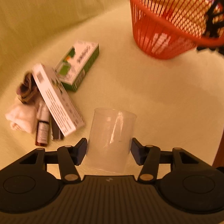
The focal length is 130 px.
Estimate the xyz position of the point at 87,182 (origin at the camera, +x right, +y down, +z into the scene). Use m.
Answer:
(-0.012, 0.035, 0.056)

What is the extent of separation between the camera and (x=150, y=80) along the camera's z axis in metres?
0.230

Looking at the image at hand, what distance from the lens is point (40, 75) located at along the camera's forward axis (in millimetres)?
155

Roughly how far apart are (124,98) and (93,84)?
58 millimetres

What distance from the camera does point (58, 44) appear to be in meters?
0.263

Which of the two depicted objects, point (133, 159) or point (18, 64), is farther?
point (18, 64)

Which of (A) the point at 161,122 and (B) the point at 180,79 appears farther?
(B) the point at 180,79

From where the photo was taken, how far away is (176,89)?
226mm

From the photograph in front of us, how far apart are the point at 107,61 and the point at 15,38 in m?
0.217

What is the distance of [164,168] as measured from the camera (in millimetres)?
176

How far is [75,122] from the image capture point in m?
0.163

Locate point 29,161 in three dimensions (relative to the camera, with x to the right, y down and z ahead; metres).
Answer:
(-0.058, 0.035, 0.071)

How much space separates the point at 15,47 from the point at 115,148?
0.299m

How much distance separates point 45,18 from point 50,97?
0.729ft

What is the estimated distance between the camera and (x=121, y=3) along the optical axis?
0.370 m

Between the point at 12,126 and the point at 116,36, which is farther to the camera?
the point at 116,36

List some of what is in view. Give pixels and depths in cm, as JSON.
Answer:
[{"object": "white box", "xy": [57, 100], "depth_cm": 15.5}, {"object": "green-and-white box", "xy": [78, 65], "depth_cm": 20.1}, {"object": "pale green cushion", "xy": [155, 96], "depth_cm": 21.8}]

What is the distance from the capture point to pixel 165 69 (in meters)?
0.244
